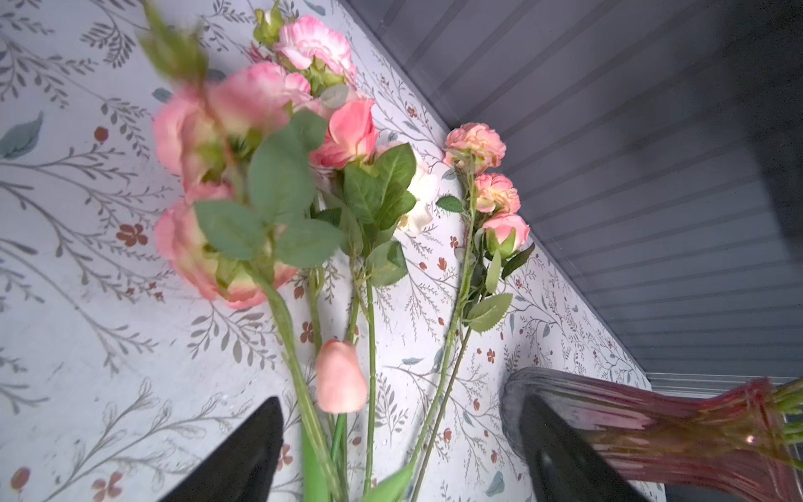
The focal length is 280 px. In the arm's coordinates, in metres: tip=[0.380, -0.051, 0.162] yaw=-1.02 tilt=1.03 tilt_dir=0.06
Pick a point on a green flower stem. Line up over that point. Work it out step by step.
Green flower stem: at (255, 274)
Going straight down, the gripper lands at: (273, 395)
Gap right in the picture ≈ -0.036 m
Gap up in the picture ≈ 0.060 m
Picture right, in the arm's axes = (cos(yaw), sin(yaw)) = (cos(-1.02), sin(-1.02)) = (0.523, -0.852)
Picture up, in the arm's axes = (-sin(yaw), cos(yaw)) = (0.852, 0.523)
Move = gap right · picture right + gap up · picture up = -0.036 · (0.523, -0.852) + 0.060 · (0.852, 0.523) = (0.032, 0.062) m
Goal = tip + move = (0.380, -0.051) + (0.032, 0.062) = (0.412, 0.011) m
Length of the move = √(0.032² + 0.062²) = 0.070 m
Lined up to begin with (within 0.02 m)? 0.070 ≥ 0.02, so no
